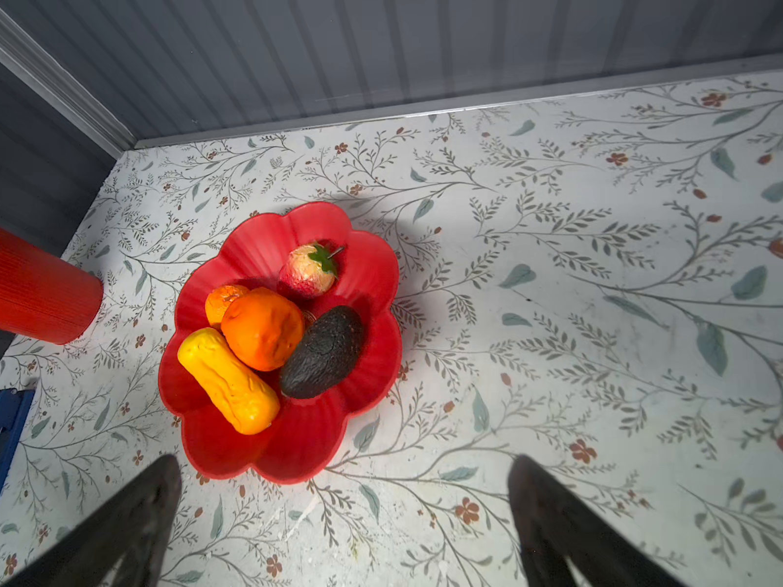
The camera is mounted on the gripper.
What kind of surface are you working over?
It's a white surface printed with leafy vines and small reddish flowers.
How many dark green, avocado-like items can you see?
Just one
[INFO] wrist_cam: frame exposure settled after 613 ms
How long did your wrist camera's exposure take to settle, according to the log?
The log says it settled after 613 ms.
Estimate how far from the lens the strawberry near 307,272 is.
12.7 in
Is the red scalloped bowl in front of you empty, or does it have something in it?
It has something in it
